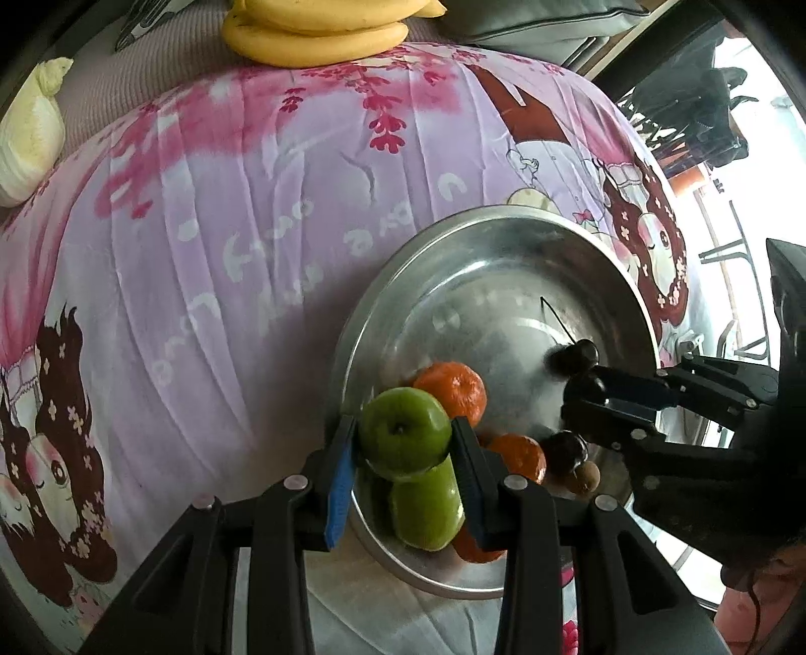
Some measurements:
Q1. To pick up the green apple seen at (404, 428), how wide is it across?
A1. It's about 0.035m across.

